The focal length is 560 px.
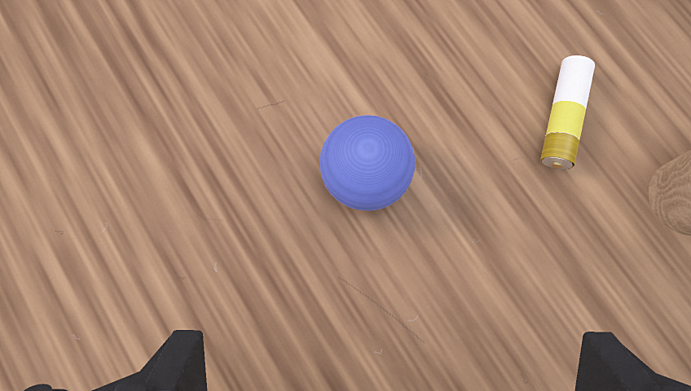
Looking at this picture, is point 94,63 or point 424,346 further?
point 94,63

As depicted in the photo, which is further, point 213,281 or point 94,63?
point 94,63

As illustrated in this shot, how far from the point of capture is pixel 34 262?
248 mm

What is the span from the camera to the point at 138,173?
0.842 ft

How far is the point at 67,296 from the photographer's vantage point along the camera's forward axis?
24.4 centimetres

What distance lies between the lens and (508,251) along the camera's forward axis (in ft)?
0.80

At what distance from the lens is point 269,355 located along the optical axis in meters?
0.24

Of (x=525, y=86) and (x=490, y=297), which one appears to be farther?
(x=525, y=86)

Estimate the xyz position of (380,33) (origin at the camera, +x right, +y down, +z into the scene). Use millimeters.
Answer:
(17, -78, 272)

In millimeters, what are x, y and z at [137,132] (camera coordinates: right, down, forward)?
(-97, -29, 262)

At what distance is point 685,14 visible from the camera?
27.1 cm

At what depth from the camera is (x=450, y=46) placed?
0.27 m

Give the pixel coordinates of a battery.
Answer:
(568, 112)

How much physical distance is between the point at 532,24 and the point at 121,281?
0.22 m

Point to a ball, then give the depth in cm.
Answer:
[367, 163], 21.5 cm

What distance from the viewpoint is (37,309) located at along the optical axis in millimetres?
243

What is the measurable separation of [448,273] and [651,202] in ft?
0.31

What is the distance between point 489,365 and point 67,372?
0.18m

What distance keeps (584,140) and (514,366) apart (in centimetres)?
10.6
